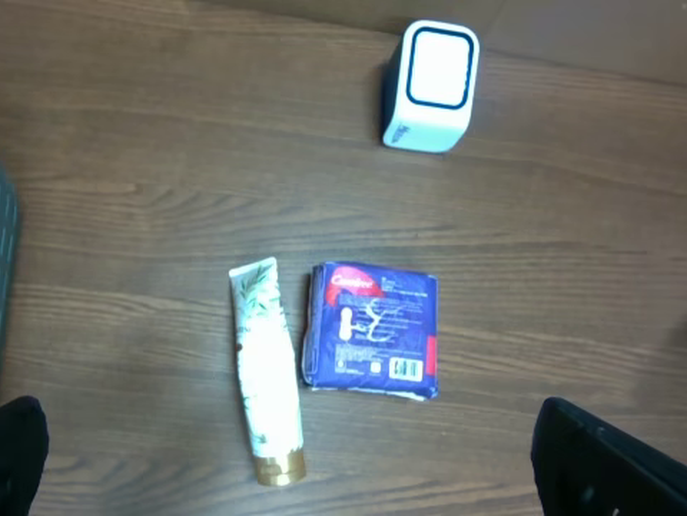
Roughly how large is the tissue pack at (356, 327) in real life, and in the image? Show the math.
Actual size ≈ 12.6 cm
Endpoints: (309, 322), (435, 336)
Size in the image = sqrt((435 - 309)^2 + (336 - 322)^2) = 127 px
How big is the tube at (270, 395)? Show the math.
Actual size ≈ 20.9 cm
Endpoints: (252, 264), (283, 484)
Size in the image = sqrt((283 - 252)^2 + (484 - 264)^2) = 222 px
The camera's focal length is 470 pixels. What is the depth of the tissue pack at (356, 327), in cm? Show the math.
Distance = focal length * actual size / size in the image = 470 * 12.6 / 127 = 46.6 cm
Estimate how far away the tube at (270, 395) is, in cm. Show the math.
Distance = focal length * actual size / size in the image = 470 * 20.9 / 222 = 44.2 cm
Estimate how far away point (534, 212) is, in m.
0.58
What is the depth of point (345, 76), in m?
0.58
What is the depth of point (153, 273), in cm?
49.1
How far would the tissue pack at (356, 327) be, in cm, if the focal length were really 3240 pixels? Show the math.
Distance = focal length * actual size / size in the image = 3240 * 12.6 / 127 = 321.4 cm
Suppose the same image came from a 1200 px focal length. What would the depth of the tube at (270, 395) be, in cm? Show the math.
Distance = focal length * actual size / size in the image = 1200 * 20.9 / 222 = 113.0 cm
